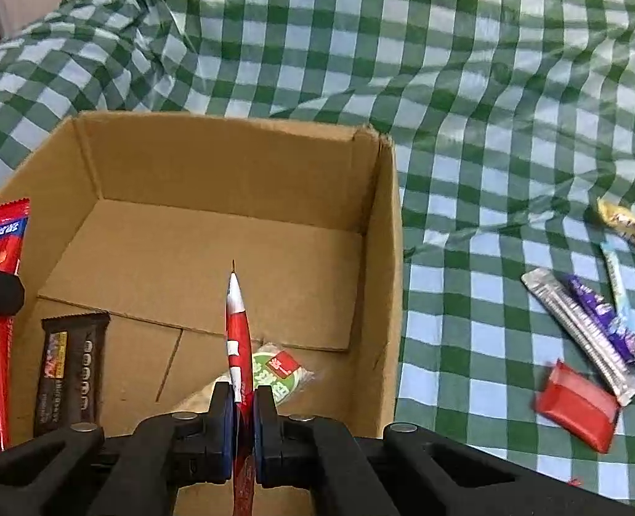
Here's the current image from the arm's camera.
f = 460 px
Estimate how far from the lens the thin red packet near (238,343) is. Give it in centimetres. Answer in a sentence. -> The thin red packet near (238,343) appears at a camera distance of 13.5 centimeters.
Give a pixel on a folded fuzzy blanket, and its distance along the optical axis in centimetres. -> I don't see any folded fuzzy blanket in this image.
